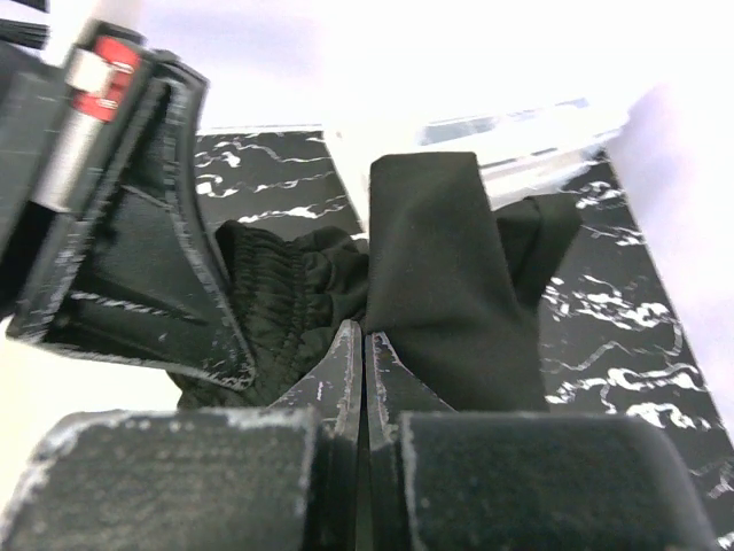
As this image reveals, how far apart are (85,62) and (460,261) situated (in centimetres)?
12.5

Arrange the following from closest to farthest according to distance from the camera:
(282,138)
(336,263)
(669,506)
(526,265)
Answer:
(669,506), (526,265), (336,263), (282,138)

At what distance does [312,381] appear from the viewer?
0.317 ft

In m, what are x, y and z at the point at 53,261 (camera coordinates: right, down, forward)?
(-0.092, -0.006, 0.128)

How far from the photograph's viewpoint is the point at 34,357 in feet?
1.282

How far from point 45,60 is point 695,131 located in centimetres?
54.8

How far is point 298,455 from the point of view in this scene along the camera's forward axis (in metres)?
0.035

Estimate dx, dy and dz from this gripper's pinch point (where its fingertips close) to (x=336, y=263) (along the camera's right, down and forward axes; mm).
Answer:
(-15, -27, 66)

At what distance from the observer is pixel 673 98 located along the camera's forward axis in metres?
0.475

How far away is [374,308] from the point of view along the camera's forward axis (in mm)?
140

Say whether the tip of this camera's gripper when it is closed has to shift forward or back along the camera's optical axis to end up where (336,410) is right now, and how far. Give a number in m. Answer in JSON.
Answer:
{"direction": "back", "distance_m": 0.068}

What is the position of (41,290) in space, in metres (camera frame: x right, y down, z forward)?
(-0.097, 0.003, 0.130)

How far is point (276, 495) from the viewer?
0.031m

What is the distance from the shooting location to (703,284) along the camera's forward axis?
1.529ft

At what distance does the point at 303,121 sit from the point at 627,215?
0.413 meters

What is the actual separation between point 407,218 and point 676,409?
451mm

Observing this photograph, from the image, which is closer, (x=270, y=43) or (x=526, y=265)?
(x=526, y=265)

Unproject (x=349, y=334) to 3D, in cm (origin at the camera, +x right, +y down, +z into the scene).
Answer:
(-0.7, 1.6, 13.3)

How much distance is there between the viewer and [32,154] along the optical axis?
0.112 meters

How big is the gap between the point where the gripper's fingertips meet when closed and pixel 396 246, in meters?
0.033

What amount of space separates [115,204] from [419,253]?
97 mm

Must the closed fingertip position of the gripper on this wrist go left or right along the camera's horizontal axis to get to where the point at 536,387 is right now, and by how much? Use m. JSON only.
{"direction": "right", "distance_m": 0.064}

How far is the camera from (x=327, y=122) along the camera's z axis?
0.522 metres

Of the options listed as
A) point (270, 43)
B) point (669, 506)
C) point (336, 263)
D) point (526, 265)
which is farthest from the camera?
point (270, 43)

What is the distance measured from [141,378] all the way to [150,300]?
28.5 centimetres

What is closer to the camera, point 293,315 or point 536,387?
point 536,387

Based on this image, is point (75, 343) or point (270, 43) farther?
point (270, 43)
